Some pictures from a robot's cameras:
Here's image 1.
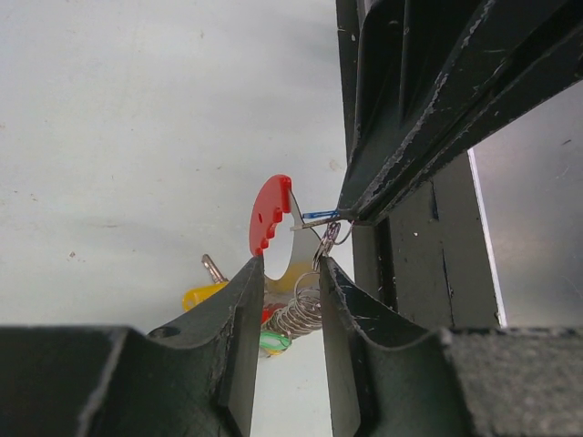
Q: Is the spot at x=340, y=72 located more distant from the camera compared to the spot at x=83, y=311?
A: yep
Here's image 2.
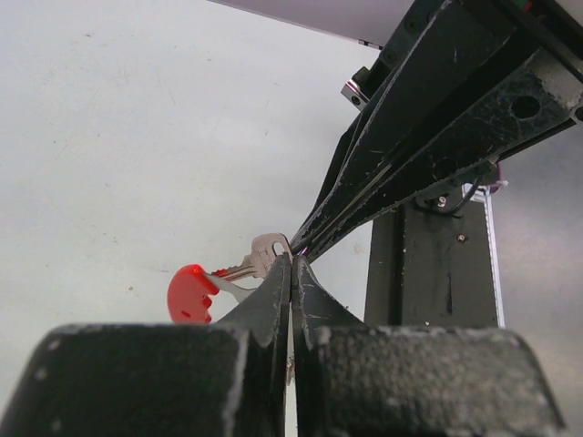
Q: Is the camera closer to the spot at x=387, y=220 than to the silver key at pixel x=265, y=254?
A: nope
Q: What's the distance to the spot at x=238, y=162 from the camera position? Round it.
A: 0.47 m
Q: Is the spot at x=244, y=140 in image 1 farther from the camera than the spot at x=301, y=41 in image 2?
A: nope
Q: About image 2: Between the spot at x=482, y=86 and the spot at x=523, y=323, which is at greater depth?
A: the spot at x=523, y=323
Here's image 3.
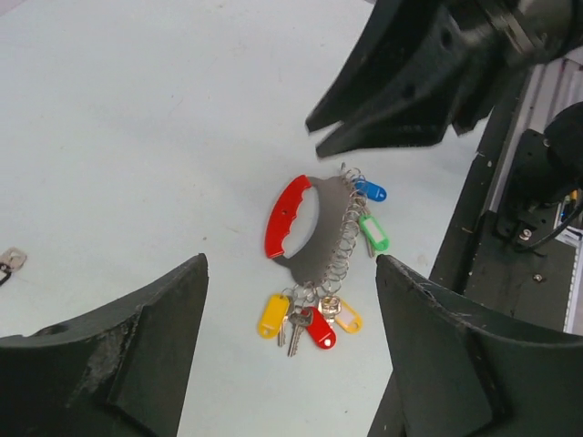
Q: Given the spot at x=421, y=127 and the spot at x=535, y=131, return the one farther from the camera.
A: the spot at x=535, y=131
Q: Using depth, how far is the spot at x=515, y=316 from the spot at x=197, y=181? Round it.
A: 0.41 m
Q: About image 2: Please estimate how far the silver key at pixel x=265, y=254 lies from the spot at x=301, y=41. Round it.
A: 0.55 m
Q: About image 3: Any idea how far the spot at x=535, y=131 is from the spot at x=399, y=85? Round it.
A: 0.46 m
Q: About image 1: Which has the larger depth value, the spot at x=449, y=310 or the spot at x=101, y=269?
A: the spot at x=449, y=310
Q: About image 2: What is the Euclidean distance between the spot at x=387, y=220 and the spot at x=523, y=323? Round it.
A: 0.20 m
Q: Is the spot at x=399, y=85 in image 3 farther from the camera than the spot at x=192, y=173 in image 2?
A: nope
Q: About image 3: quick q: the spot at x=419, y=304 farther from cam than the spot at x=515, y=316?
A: nope
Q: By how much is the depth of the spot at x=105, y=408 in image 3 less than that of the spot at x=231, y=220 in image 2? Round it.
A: 0.35 m
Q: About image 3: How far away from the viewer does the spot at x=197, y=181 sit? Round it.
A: 0.44 m
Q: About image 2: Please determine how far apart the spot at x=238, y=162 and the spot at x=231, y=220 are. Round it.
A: 0.09 m
